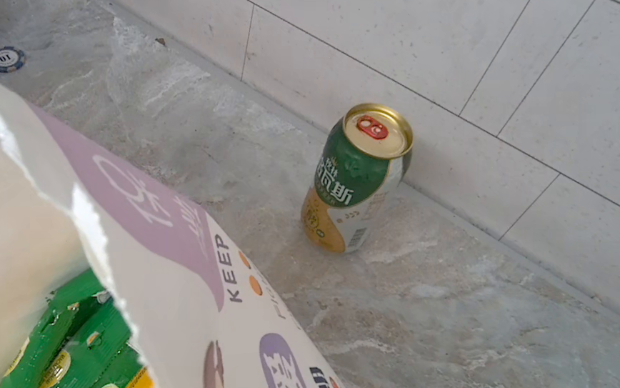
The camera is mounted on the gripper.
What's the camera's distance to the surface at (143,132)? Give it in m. 0.494
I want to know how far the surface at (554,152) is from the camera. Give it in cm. 47.8
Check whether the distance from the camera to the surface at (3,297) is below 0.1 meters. no
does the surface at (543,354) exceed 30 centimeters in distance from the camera yes
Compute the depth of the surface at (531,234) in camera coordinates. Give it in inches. 20.7
